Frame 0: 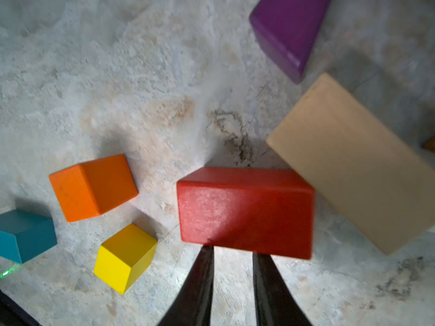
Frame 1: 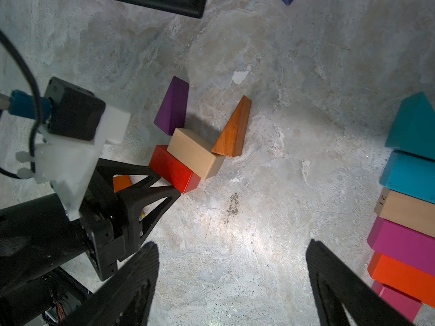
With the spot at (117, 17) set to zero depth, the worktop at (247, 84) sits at -0.070 metres.
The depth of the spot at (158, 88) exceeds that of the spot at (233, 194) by 0.035 metres.
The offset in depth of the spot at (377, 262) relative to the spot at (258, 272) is -0.057 metres.
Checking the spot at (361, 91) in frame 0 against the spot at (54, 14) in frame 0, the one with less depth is the spot at (361, 91) in frame 0.
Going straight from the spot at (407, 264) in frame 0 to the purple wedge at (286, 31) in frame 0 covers 0.116 metres.
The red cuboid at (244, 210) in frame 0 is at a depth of 0.076 metres.
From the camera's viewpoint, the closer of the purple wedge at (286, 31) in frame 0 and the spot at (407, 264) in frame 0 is the purple wedge at (286, 31) in frame 0.
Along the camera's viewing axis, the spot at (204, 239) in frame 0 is 0.085 metres out.
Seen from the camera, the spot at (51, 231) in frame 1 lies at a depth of 0.161 metres.
